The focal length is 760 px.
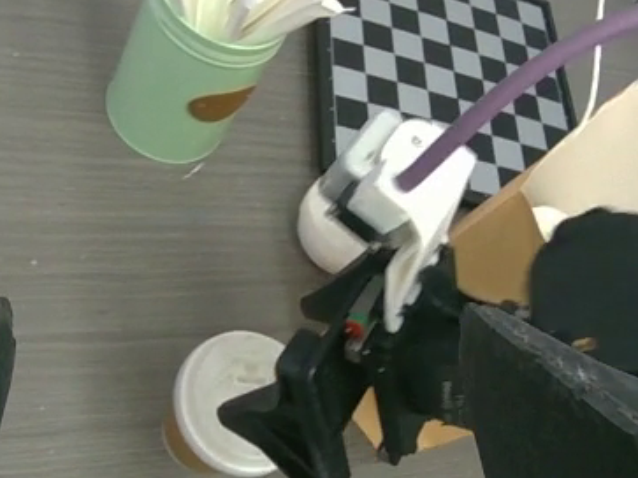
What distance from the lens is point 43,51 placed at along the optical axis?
62.1cm

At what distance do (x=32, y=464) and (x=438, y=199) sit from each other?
34.4 cm

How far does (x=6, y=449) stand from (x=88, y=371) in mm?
76

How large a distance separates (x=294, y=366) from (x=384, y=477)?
0.334 meters

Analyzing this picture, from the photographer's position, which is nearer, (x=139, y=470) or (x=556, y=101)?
(x=139, y=470)

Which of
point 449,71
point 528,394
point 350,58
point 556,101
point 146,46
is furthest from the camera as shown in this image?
point 556,101

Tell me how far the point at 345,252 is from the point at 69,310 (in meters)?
0.227

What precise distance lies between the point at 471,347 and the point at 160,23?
1.408 ft

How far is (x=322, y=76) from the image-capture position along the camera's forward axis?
73.0 centimetres

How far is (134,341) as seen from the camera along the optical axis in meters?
0.552

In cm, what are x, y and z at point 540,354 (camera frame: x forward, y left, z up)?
(11.7, -3.3, -1.7)

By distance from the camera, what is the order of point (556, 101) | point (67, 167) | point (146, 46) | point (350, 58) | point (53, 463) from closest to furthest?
point (53, 463) < point (146, 46) < point (67, 167) < point (350, 58) < point (556, 101)

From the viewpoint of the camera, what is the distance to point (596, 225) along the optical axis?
0.260 metres

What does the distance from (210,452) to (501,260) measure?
0.211m

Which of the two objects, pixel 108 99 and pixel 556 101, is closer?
pixel 108 99

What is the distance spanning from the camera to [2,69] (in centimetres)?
59.7

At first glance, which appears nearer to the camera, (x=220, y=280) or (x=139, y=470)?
(x=139, y=470)

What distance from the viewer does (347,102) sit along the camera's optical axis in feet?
2.373

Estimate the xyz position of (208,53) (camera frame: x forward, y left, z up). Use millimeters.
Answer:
(515, 77, 127)

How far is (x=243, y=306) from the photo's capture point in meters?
0.606

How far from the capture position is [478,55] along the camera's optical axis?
84.3cm

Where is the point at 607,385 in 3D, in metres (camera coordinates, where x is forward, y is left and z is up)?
(0.104, -0.038, -0.019)

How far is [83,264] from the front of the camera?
560 millimetres
